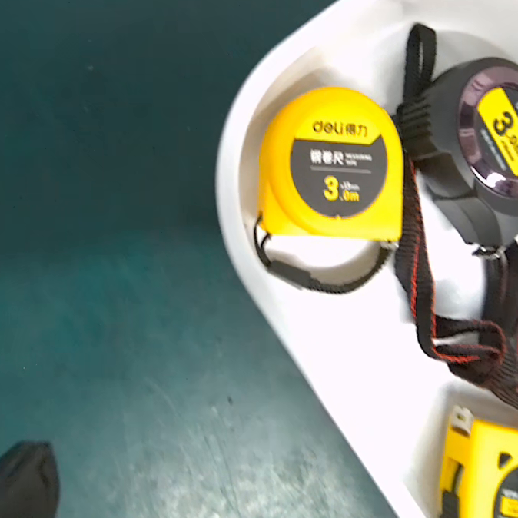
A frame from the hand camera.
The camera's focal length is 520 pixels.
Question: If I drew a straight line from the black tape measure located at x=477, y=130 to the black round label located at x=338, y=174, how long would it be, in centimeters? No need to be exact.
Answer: Roughly 6cm in a straight line.

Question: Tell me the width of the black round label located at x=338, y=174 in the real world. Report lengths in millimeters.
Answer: Roughly 26mm.

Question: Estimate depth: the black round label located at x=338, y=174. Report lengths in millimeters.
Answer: Approximately 188mm.

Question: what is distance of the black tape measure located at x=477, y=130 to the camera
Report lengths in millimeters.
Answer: That's 197mm.

